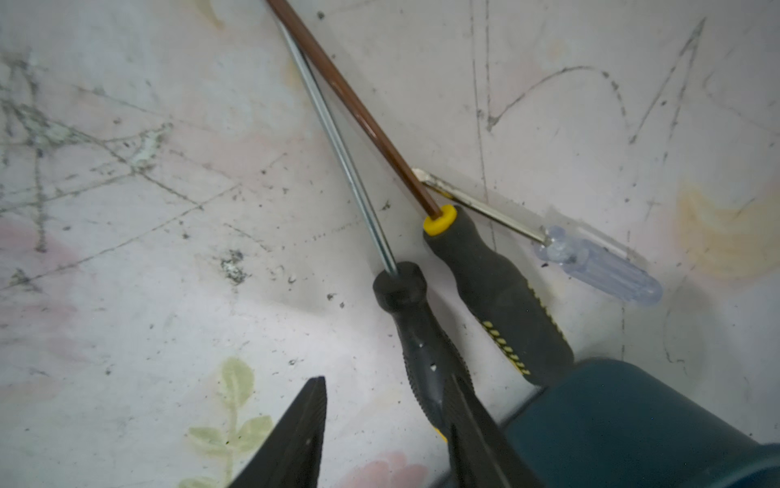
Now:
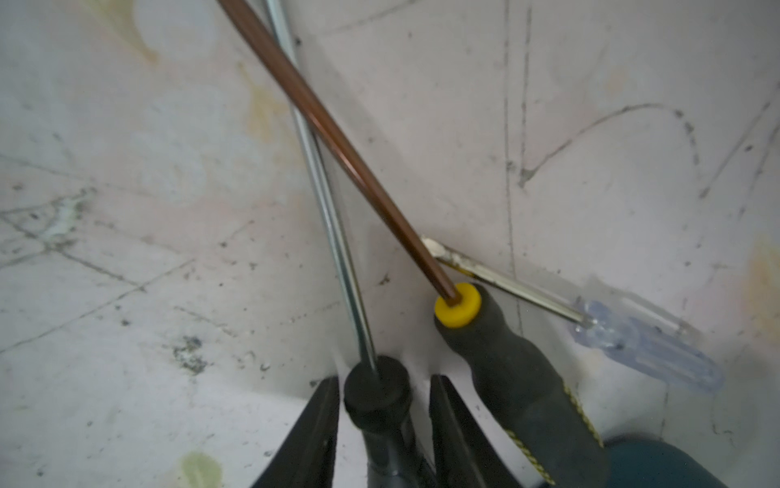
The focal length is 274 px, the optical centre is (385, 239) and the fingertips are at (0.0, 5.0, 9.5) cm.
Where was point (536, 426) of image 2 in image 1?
[507, 313]
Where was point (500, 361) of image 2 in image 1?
[473, 258]
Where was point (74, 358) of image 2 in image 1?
[144, 266]
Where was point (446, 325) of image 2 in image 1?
[431, 234]
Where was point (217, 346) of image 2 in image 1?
[255, 259]
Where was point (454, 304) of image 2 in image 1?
[437, 217]
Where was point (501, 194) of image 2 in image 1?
[474, 136]
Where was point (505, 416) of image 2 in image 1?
[482, 307]
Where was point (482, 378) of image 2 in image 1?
[462, 279]
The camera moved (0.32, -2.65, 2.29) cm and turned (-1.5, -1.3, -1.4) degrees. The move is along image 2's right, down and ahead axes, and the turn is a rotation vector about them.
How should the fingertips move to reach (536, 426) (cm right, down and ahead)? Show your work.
Match in image 1: (507, 313)
Lens distortion: small
With the camera's turn undone = (507, 313) rotated by (1.5, 1.3, 1.4) degrees = (512, 309)
Shift in y = 309 - 426 = -117 px
Pixels from centre = 309 - 239 = 70 px
Depth = (focal length * move down - pixels from centre * move ahead) / shift = (274 * (-2.65) - 70 * 2.29) / (-117) = (-726.1 - 160.3) / (-117) = -886.4 / (-117) = 7.6 cm
Right of the camera ~ 4.2 cm
Down from the camera ~ 4.9 cm
From the fingertips = (right, down, depth) - fingertips = (4.2, 4.9, 7.6) - (0.0, 5.0, 9.5) = (4.2, -0.1, -1.9) cm
Between the fingers? maybe
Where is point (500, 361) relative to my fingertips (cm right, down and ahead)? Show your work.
Match in image 1: (473, 258)
Lens distortion: small
With the camera's turn undone = (473, 258) rotated by (1.5, 1.3, 1.4) degrees = (479, 253)
Shift in y = 253 - 361 = -108 px
Pixels from centre = 253 - 239 = 14 px
Depth = (focal length * move down - pixels from centre * move ahead) / shift = (274 * (-2.65) - 14 * 2.29) / (-108) = (-726.1 - 32.06) / (-108) = -758.16 / (-108) = 7.0 cm
Right of the camera ~ 2.9 cm
Down from the camera ~ 2.9 cm
From the fingertips = (right, down, depth) - fingertips = (2.9, 2.9, 7.0) - (0.0, 5.0, 9.5) = (2.9, -2.1, -2.5) cm
Between the fingers? no
